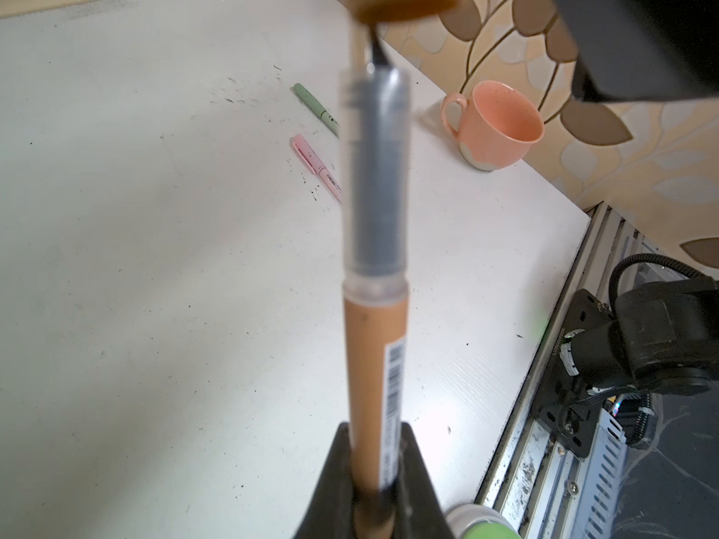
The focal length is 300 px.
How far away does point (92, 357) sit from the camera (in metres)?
0.252

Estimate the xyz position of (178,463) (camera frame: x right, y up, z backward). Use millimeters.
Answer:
(-137, -138, -236)

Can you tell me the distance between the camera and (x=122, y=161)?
327mm

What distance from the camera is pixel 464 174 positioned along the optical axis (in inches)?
17.65

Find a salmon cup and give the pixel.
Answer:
(496, 124)

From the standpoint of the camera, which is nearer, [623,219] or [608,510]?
[608,510]

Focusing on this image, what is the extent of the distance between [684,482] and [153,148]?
27.36 inches

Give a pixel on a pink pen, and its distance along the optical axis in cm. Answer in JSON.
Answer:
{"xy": [318, 170], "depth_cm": 38.2}

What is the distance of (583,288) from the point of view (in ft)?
1.317

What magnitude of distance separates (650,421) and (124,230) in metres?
0.615

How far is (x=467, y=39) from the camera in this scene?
1.701 feet

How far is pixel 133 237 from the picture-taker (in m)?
0.297

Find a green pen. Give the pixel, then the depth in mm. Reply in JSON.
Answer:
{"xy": [314, 105], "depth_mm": 419}

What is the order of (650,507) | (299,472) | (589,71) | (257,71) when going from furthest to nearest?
(257,71), (650,507), (299,472), (589,71)

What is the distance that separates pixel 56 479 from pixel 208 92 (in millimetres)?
390

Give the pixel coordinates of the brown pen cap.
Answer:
(404, 8)

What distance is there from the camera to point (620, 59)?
5.3 centimetres

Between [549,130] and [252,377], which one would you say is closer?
[252,377]

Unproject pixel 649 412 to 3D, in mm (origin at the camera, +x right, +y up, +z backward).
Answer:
(358, -164, -350)

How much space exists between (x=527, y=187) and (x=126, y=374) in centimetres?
55.2

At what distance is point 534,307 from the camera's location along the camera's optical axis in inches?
14.94
